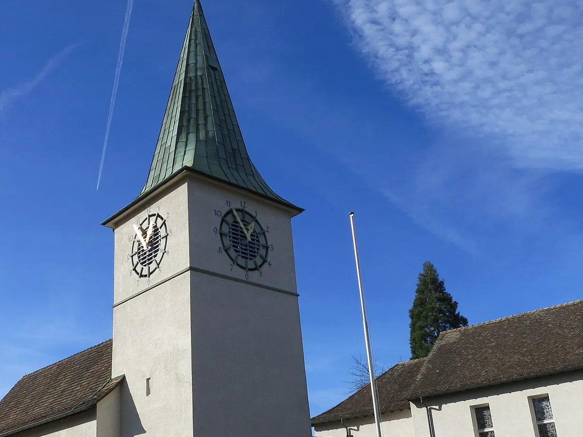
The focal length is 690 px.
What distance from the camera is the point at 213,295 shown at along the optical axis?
23.0 meters

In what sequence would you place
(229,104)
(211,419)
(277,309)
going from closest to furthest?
(211,419) < (277,309) < (229,104)

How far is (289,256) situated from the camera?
87.2 ft

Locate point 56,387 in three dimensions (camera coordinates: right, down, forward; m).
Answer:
(-10.15, 7.30, 28.94)

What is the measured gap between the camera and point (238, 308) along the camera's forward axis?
2358cm

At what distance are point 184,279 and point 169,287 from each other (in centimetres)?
85

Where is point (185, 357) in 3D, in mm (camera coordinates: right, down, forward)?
(-3373, 4383, 21543)

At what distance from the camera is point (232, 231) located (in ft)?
81.7

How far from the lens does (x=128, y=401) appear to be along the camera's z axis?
23381 millimetres

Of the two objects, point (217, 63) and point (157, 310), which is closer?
point (157, 310)

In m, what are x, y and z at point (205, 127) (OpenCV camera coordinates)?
(-3.45, -3.63, 27.52)

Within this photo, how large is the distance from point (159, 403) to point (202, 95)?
42.5 ft

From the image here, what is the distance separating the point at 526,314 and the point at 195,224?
54.2ft

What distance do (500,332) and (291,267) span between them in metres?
11.0

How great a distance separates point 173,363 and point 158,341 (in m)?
1.34

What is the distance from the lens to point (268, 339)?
24121 mm

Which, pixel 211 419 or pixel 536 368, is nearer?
pixel 211 419

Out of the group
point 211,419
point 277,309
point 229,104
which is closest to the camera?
point 211,419

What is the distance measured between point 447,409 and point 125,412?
13499 millimetres

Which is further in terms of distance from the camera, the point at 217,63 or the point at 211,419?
the point at 217,63

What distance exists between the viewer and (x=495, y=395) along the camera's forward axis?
27897mm

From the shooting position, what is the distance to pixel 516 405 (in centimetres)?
2730

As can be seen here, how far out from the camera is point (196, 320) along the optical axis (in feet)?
72.3
